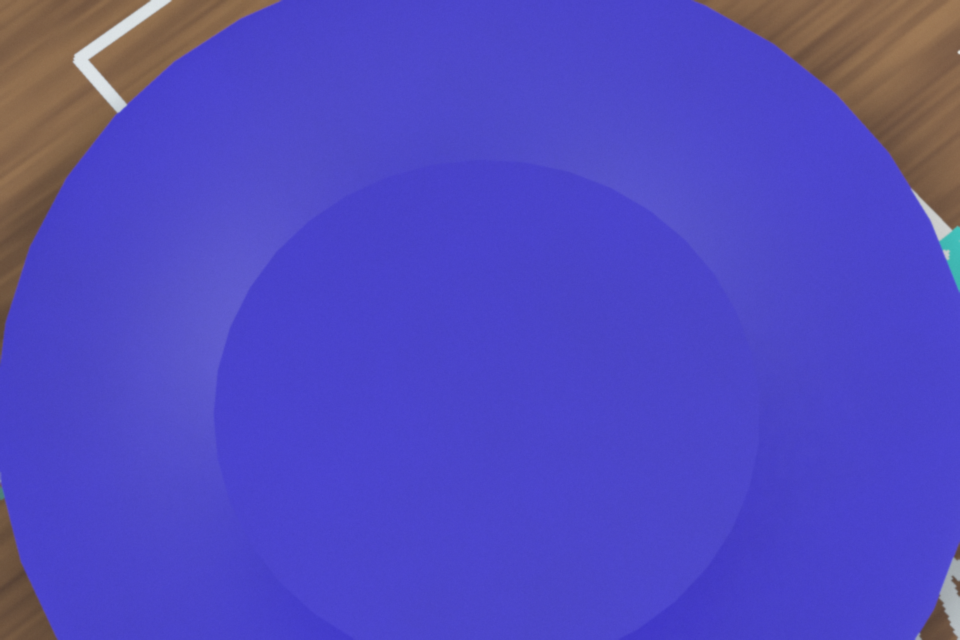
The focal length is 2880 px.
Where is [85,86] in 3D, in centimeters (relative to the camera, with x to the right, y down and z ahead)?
(-7.8, -4.6, 57.2)

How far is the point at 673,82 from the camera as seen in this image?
56.0 cm

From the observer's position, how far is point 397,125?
0.56 meters

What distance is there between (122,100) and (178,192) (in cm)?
3.1

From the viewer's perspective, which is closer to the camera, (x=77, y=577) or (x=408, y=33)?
(x=77, y=577)

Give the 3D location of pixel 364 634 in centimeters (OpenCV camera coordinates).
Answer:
(-2.1, 5.7, 52.5)

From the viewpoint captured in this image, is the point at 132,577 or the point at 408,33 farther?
the point at 408,33

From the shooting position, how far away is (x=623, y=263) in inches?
21.79

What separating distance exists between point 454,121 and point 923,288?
0.10 m

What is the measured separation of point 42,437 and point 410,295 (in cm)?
7.5

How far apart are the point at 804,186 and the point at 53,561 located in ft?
0.52

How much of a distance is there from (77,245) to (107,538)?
0.191 ft

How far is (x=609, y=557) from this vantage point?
53.1 cm

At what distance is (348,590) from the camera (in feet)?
1.73

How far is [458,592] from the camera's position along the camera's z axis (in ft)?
1.73

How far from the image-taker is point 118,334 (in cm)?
54.0

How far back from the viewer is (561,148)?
1.840 ft

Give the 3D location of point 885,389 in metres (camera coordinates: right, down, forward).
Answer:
(0.075, 0.013, 0.535)

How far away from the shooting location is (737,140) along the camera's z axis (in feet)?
1.82

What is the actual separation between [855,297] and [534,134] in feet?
0.23
